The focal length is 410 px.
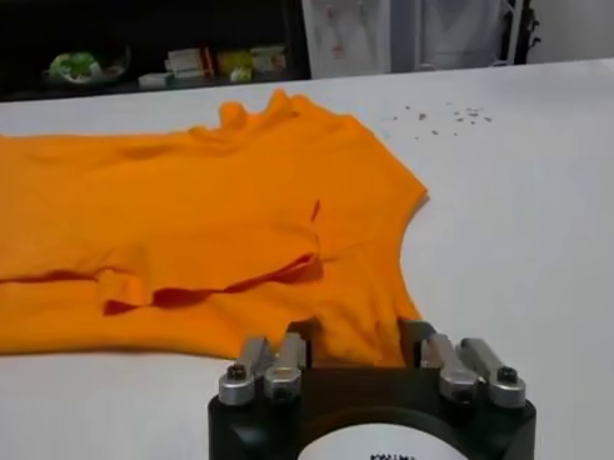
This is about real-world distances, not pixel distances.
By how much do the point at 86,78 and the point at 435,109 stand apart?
1.771 meters

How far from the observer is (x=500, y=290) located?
0.788 ft

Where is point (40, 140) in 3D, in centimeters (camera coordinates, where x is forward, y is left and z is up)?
(51.3, 31.7, 10.7)

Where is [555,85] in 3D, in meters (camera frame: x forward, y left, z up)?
(0.469, -0.300, 0.174)

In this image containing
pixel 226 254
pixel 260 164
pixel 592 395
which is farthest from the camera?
pixel 260 164

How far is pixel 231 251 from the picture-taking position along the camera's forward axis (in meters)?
0.289

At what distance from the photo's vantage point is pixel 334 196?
0.341 metres

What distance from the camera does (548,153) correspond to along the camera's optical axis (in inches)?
13.94

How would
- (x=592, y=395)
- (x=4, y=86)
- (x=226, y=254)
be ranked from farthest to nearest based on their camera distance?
1. (x=4, y=86)
2. (x=226, y=254)
3. (x=592, y=395)

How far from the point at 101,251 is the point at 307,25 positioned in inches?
52.53

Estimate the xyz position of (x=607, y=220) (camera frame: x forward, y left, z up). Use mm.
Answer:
(273, -213, 7)

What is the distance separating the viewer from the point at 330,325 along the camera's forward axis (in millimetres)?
251

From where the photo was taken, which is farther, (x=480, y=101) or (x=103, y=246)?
(x=480, y=101)

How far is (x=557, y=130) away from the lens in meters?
0.385

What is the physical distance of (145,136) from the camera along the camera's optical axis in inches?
19.10

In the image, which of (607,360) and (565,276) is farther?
(565,276)

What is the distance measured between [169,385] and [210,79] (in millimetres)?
1777

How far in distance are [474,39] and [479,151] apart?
161.1 cm

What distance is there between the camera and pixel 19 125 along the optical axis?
1.959 feet

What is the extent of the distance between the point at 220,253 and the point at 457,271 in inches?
6.30

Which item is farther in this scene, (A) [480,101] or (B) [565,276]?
(A) [480,101]

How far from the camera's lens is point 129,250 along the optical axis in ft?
1.020

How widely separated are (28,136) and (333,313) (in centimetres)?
47.8
